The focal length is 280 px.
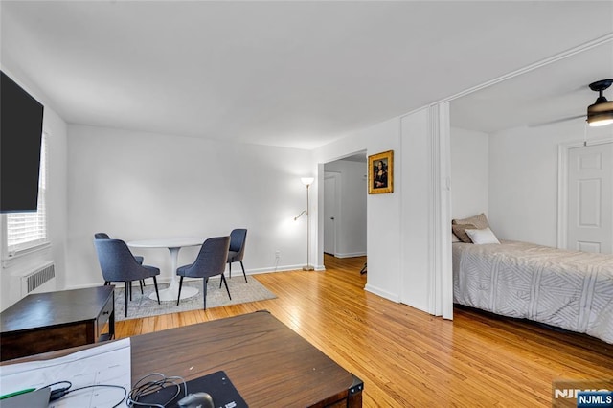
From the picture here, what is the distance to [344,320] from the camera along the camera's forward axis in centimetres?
302

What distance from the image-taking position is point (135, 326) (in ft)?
9.42

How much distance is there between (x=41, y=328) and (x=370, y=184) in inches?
142

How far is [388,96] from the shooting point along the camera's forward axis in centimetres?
298

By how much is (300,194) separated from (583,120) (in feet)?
14.1

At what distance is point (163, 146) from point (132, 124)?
579mm

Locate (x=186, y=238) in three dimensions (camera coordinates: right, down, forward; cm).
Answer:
(-178, 52, 420)

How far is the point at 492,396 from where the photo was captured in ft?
5.88

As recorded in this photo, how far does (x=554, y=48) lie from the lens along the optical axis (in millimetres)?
2107

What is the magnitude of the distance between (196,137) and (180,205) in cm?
114

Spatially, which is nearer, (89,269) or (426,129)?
(426,129)

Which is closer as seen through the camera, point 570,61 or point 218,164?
point 570,61

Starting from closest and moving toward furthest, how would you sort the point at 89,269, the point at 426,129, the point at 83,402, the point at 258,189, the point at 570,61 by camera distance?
the point at 83,402 < the point at 570,61 < the point at 426,129 < the point at 89,269 < the point at 258,189

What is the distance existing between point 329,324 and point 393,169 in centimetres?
206

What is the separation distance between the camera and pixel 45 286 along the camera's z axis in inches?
115

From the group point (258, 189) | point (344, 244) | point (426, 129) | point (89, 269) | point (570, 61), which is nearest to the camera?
point (570, 61)

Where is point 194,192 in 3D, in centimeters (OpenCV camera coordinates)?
(-183, -18, 467)

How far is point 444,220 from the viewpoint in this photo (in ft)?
10.1

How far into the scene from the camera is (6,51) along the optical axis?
6.82 feet

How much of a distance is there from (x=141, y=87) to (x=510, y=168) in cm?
518

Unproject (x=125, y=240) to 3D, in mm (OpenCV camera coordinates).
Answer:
(-2681, 548, 4227)

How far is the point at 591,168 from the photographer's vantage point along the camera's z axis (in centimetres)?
373

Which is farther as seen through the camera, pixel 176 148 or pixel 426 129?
pixel 176 148
